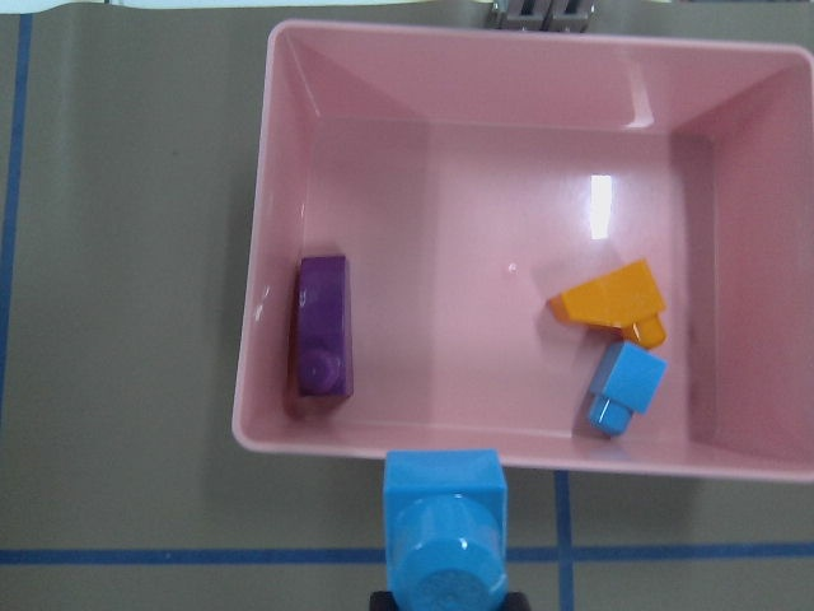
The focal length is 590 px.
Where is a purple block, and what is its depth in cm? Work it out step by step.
Location: (323, 318)
Endpoints: (297, 327), (349, 326)
Apparent span = sqrt((349 - 297)^2 + (327 - 326)^2) = 52 px
True span: about 3.4 cm
Distance = focal length * true span / apparent span = 590 * 3.4 / 52 = 38.6 cm
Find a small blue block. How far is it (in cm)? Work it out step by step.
Location: (628, 374)
Endpoints: (602, 429), (642, 349)
Apparent span = sqrt((642 - 602)^2 + (429 - 349)^2) = 89 px
True span: about 5.9 cm
Distance = focal length * true span / apparent span = 590 * 5.9 / 89 = 39.1 cm
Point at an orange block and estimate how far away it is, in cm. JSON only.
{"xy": [623, 299], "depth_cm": 39.8}
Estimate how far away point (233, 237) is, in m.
0.436
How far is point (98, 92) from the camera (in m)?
0.451
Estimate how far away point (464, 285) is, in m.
0.431
